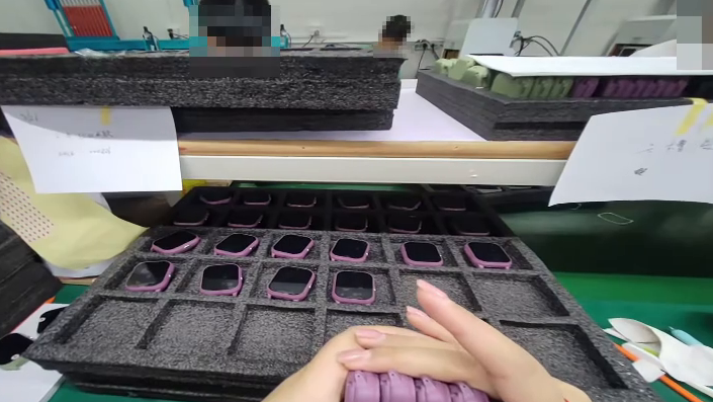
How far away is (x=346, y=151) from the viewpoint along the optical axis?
29.0 cm

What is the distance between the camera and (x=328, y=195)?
0.49 meters

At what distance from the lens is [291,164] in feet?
0.94

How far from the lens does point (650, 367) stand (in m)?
0.34

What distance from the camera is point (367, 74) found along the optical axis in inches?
9.46

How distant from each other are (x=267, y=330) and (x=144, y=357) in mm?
92

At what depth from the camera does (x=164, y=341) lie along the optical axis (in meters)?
0.22

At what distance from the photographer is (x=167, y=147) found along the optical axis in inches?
10.60

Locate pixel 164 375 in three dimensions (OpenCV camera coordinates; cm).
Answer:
(-13.8, 16.7, 19.4)

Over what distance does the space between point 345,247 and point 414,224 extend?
10.8cm

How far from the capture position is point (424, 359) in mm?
140

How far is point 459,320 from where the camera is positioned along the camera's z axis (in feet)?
0.42

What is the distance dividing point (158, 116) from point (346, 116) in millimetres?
164

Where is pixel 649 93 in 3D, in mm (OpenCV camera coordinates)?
(220, -106, 315)

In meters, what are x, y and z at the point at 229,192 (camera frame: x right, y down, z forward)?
(-0.196, -0.018, 0.479)

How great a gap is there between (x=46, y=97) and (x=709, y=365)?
0.67 metres
